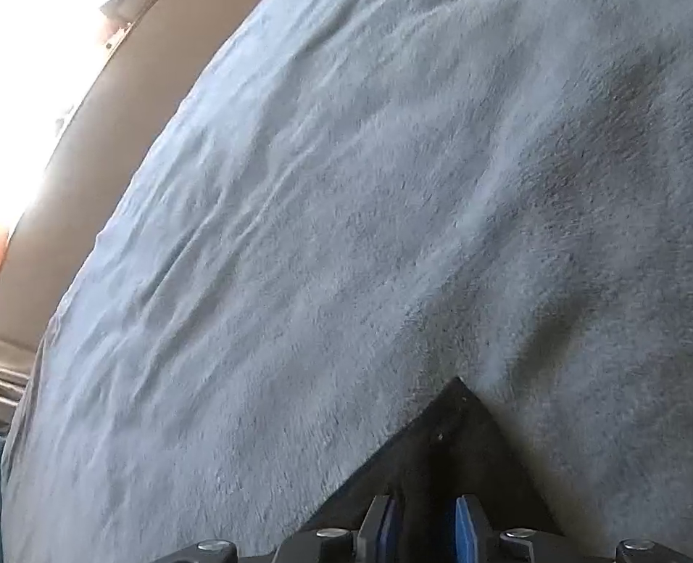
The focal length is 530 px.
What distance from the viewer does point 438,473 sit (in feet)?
0.535

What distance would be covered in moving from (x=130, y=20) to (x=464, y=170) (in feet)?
4.824

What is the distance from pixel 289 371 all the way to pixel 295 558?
19.2 cm

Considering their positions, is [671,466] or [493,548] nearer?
[493,548]

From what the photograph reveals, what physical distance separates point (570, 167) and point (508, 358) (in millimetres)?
77

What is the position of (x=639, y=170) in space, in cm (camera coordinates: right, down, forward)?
(10.0, -4.2, 16.9)

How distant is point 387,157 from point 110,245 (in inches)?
22.43

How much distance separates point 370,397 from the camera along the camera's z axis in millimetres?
219

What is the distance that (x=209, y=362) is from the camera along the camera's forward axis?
34.1cm

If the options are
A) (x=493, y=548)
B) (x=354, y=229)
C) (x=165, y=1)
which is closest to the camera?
(x=493, y=548)

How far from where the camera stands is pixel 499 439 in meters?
0.165

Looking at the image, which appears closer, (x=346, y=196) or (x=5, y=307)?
(x=346, y=196)

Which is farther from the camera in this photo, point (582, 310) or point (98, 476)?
point (98, 476)

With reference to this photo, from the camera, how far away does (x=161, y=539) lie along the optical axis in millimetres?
309

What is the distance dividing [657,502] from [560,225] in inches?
4.02

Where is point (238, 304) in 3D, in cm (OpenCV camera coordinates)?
(-6.8, 1.3, 34.2)

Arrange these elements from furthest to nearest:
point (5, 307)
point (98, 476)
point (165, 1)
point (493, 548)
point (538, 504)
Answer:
1. point (5, 307)
2. point (165, 1)
3. point (98, 476)
4. point (538, 504)
5. point (493, 548)

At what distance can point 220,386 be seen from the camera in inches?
12.55

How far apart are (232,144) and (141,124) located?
3.482ft

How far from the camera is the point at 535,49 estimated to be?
240 mm

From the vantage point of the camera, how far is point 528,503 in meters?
0.148

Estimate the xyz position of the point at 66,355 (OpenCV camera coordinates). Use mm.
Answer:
(-409, 88, 714)

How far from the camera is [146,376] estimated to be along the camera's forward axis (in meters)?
0.421
